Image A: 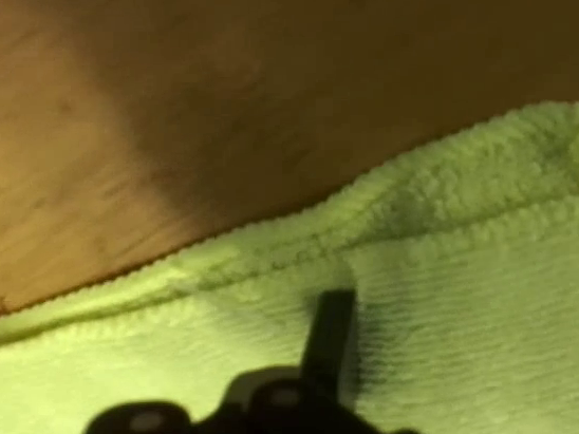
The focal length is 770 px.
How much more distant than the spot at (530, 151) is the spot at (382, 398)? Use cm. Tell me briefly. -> About 2.4 cm.
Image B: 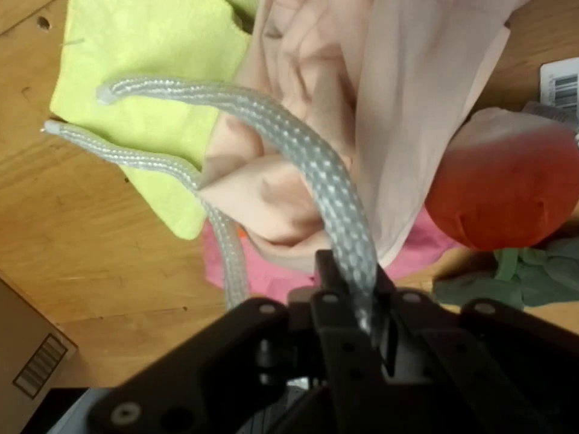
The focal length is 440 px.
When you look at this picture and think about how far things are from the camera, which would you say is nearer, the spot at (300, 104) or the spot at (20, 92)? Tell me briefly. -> The spot at (300, 104).
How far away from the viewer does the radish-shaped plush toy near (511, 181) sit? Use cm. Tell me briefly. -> The depth is 22.7 cm.
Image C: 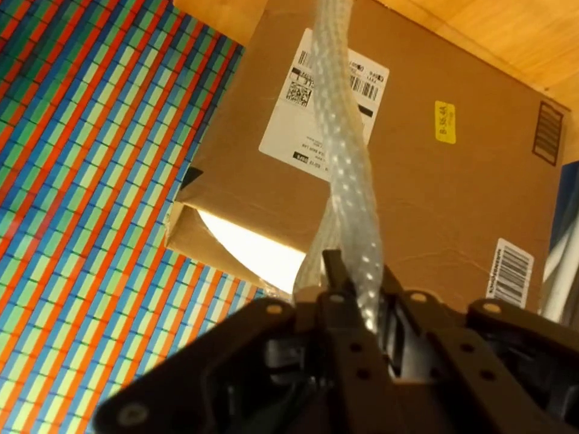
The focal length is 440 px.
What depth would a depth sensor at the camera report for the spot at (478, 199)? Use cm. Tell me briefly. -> It's roughly 48.9 cm from the lens.
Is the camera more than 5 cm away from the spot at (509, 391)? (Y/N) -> Y
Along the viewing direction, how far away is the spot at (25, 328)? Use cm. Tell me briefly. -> 73.1 cm or so.
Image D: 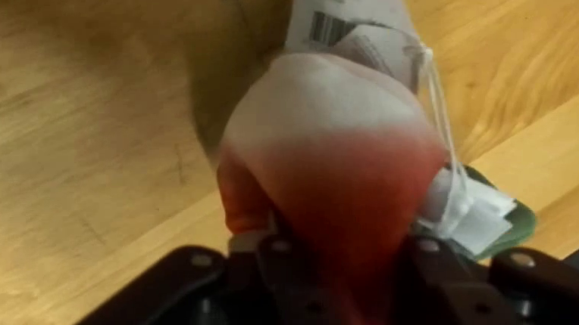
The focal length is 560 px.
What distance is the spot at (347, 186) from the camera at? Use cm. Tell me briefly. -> Estimated at 14.1 cm.
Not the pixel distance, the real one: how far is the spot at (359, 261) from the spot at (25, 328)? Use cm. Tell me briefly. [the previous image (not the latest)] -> About 77.1 cm apart.
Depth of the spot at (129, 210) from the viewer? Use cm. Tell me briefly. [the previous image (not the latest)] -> I'd say 82.7 cm.
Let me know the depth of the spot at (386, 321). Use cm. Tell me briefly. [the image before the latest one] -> 13.9 cm or so.
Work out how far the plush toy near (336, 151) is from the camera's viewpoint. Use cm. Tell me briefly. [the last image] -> Roughly 14.3 cm from the viewpoint.
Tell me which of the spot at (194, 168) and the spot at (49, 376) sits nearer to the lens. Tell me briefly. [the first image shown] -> The spot at (194, 168) is nearer the lens.
